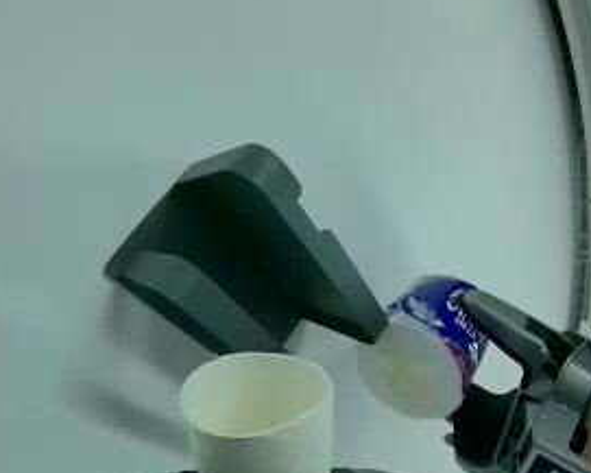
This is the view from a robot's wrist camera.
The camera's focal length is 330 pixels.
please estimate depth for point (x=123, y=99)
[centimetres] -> 19.7 centimetres
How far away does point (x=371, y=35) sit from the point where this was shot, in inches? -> 13.7 inches
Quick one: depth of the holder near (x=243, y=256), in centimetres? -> 25.8 centimetres
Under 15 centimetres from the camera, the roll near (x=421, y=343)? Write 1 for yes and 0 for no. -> 0
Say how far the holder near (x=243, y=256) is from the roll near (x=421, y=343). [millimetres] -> 155 millimetres
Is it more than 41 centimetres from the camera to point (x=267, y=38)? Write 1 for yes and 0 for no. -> 0
